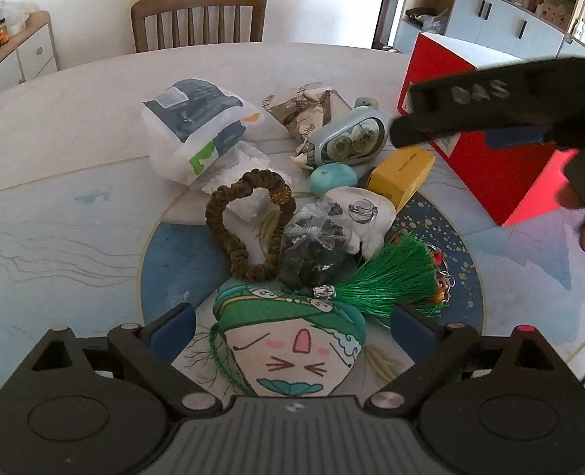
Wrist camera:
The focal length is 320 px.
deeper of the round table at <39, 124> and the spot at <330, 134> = the round table at <39, 124>
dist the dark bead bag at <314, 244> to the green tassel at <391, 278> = 6 centimeters
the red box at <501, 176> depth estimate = 25 centimeters
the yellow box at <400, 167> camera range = 24 centimeters
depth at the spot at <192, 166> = 21 centimeters
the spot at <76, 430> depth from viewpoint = 4 centimeters
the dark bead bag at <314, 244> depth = 18 centimeters
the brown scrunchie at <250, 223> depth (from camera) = 23 centimeters
